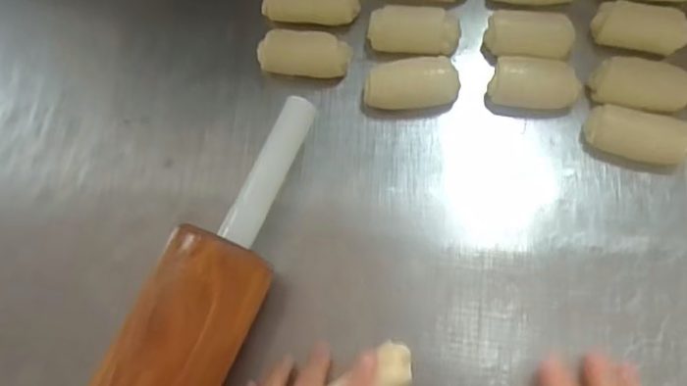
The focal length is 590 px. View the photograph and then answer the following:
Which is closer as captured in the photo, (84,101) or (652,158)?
(652,158)

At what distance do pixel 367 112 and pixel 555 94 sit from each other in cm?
14.9

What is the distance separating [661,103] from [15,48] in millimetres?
538

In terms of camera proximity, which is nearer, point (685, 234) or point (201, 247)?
point (201, 247)

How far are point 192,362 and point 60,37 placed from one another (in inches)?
12.75

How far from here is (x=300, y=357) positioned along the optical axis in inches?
17.02

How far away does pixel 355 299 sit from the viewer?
0.445 metres

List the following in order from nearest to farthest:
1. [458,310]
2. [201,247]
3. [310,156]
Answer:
1. [201,247]
2. [458,310]
3. [310,156]

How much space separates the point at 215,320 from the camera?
0.382 metres

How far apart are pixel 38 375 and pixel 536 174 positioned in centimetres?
40.9

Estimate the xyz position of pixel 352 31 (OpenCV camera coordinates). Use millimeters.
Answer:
(8, -138, 501)

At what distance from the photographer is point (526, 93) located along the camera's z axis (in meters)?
0.461

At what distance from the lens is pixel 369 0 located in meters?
0.509

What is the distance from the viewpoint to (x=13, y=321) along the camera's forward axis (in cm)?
45.5

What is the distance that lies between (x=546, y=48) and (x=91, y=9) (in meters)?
0.394

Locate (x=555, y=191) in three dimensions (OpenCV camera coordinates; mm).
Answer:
(164, -1, 454)

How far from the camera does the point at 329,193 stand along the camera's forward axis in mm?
468

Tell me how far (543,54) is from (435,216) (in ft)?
0.519

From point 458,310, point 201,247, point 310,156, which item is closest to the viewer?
point 201,247

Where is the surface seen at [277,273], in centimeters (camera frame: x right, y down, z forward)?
(-5.0, 6.2, 44.6)

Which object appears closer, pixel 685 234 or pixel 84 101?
pixel 685 234

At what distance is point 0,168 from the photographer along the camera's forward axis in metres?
0.488

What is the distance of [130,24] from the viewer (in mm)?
520
